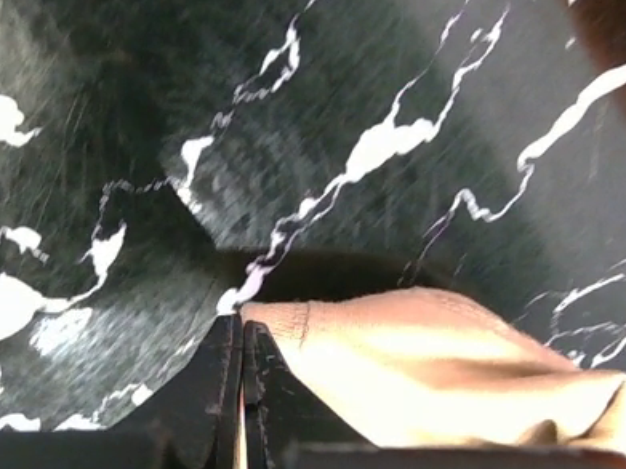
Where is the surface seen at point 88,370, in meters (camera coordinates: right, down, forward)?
(-0.062, 0.037, 0.165)

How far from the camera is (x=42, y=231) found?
5.84 inches

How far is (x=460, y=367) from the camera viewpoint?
0.167 metres

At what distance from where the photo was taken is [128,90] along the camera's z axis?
14.6cm

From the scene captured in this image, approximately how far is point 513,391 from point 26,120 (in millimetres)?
140

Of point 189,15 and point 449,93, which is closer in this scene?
point 189,15

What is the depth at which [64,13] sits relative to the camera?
0.444 ft

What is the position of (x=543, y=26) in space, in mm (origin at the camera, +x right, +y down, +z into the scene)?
(64, -58, 182)

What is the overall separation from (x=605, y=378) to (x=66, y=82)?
0.158 meters

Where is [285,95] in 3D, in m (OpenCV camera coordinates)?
(-0.007, -0.035, 0.160)

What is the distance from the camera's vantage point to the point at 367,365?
155 millimetres

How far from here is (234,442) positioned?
0.083 meters

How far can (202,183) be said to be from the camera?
160 millimetres

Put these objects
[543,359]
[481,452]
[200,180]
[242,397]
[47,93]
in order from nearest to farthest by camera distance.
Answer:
[481,452]
[242,397]
[47,93]
[200,180]
[543,359]

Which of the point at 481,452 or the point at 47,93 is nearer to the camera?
the point at 481,452

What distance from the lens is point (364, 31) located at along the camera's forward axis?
0.163 m

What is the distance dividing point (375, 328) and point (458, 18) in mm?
85

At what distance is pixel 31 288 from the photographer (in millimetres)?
152

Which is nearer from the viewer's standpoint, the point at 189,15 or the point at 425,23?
the point at 189,15

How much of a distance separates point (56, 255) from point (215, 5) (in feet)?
0.237

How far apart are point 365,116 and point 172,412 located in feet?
0.350

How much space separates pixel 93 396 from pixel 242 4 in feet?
0.364

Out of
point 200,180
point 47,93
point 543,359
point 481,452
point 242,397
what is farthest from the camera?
point 543,359
